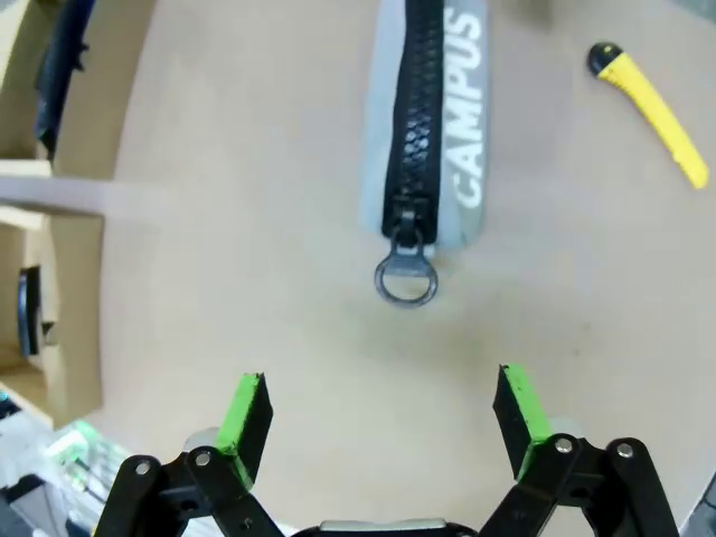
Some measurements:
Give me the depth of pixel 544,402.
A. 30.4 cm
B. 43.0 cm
A. 30.4 cm
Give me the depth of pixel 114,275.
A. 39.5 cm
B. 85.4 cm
A. 39.5 cm
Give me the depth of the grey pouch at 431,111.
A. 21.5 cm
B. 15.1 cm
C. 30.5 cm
A. 21.5 cm
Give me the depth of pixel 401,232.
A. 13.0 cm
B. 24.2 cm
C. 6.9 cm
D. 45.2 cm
B. 24.2 cm
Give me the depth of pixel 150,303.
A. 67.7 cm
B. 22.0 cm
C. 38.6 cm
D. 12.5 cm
C. 38.6 cm
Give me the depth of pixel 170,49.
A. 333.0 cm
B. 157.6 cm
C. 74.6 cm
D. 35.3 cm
D. 35.3 cm
